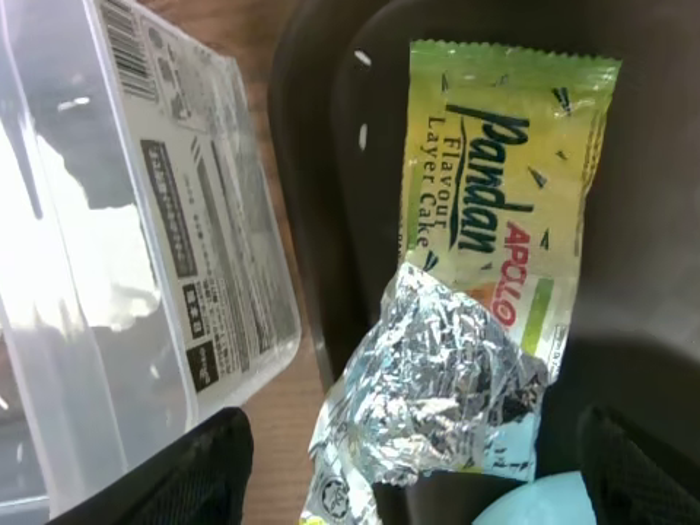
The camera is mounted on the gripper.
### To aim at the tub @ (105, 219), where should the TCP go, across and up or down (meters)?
0.055 metres left, 0.042 metres up

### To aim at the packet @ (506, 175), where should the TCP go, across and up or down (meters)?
0.027 metres right, 0.035 metres up

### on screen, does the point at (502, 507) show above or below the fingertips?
below

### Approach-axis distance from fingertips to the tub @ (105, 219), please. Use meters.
0.008 metres

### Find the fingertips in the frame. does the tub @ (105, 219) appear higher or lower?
higher

